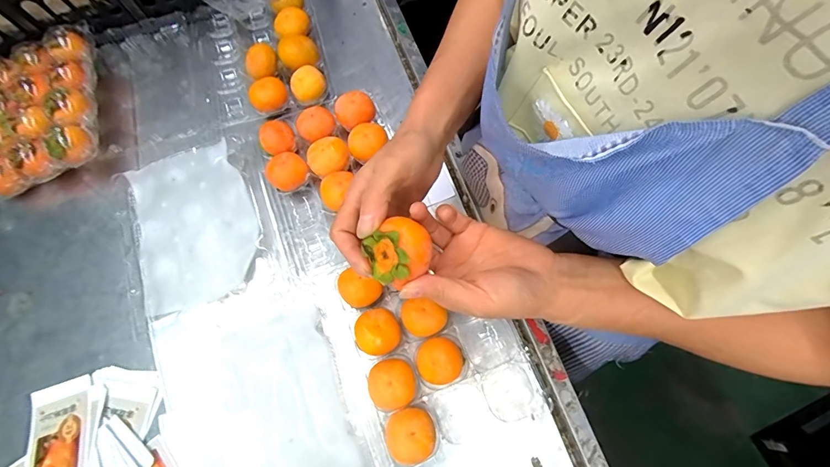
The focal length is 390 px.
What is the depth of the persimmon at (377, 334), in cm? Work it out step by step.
Endpoints: (377, 307), (377, 356)
Physical span ≈ 5.2 cm
Span in the image = 356 - 307 = 49 px
Distance from the camera = focal length × physical span / span in the image = 390 × 5.2 / 49 = 41.4 cm
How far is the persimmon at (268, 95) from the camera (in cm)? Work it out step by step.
Endpoints: (247, 95), (288, 95)
Physical span ≈ 5.5 cm
Span in the image = 288 - 247 = 41 px
Distance from the camera = focal length × physical span / span in the image = 390 × 5.5 / 41 = 52.3 cm
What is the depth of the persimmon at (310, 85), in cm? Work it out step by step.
Endpoints: (306, 64), (306, 105)
Physical span ≈ 5.5 cm
Span in the image = 105 - 64 = 41 px
Distance from the camera = focal length × physical span / span in the image = 390 × 5.5 / 41 = 52.3 cm
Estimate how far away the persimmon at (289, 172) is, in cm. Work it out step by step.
Endpoints: (264, 172), (308, 172)
Physical span ≈ 5.6 cm
Span in the image = 308 - 264 = 44 px
Distance from the camera = focal length × physical span / span in the image = 390 × 5.6 / 44 = 49.6 cm
